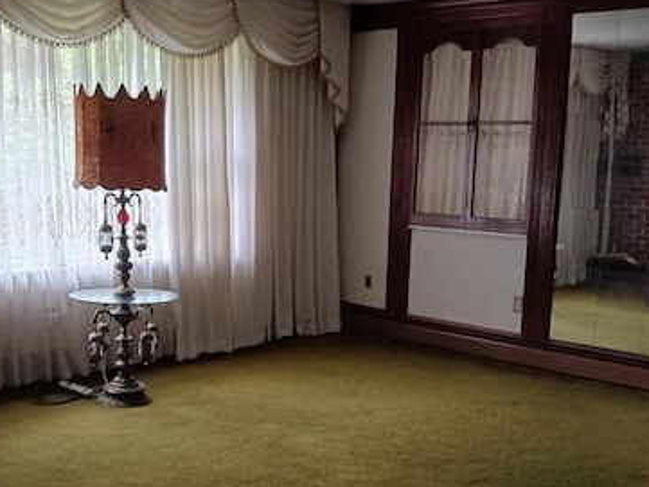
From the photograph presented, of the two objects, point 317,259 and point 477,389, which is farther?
point 317,259

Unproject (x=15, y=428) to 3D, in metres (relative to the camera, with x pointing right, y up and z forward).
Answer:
(-1.43, -0.86, 4.05)

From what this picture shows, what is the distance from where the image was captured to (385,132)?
6299 millimetres

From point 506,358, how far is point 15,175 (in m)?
3.12

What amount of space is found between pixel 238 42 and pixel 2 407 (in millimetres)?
2652

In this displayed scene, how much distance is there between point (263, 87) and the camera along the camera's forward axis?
5807 millimetres

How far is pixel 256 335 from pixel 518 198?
190 centimetres

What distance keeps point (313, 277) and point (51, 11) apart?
8.36ft

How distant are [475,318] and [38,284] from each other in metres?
2.77

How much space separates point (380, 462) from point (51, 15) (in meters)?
2.77

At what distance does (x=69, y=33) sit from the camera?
15.3 feet

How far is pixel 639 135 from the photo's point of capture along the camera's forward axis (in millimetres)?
5121

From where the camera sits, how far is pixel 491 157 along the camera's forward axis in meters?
5.80

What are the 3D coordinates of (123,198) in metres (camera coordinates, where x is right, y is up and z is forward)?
(-1.04, 0.23, 4.60)

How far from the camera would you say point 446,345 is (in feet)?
19.6

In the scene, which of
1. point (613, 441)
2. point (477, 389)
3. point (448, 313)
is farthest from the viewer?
point (448, 313)

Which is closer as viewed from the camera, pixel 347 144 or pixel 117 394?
pixel 117 394

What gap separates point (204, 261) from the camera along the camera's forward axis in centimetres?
553

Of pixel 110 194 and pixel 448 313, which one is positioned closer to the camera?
pixel 110 194

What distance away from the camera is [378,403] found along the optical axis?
4.67 metres

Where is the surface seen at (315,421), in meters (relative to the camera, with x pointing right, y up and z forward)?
(-0.04, -0.87, 4.32)

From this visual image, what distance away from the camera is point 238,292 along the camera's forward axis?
5.77 metres

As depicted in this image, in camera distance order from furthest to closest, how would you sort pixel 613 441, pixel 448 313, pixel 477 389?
pixel 448 313
pixel 477 389
pixel 613 441
